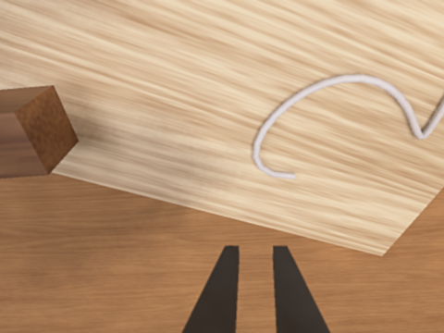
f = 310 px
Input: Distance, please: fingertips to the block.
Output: 12.0 cm
